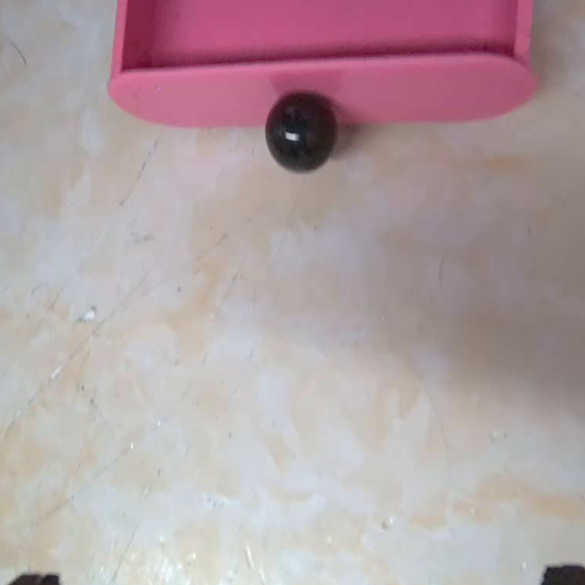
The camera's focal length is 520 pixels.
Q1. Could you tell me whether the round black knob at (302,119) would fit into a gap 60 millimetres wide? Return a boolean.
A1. true

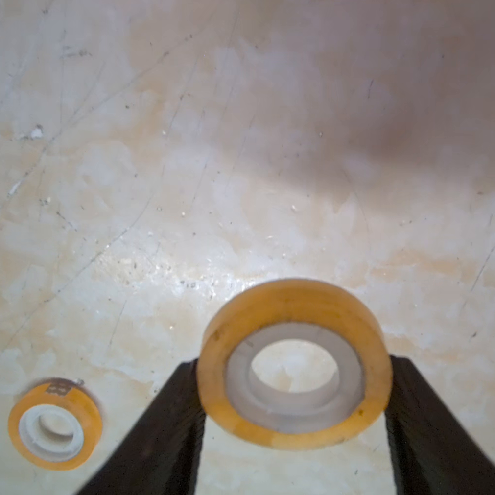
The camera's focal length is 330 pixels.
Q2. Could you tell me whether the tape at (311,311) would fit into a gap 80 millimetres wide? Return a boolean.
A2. true

